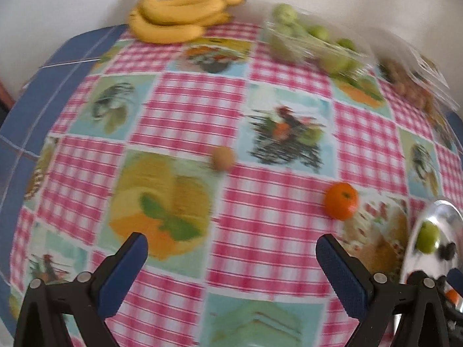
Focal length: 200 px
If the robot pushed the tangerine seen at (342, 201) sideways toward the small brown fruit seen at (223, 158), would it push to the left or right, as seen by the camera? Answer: left
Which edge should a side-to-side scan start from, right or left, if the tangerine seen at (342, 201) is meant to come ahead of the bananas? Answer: right
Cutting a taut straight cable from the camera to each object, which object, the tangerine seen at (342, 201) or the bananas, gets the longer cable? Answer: the bananas
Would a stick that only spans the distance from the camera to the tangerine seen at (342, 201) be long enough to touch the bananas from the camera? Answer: no
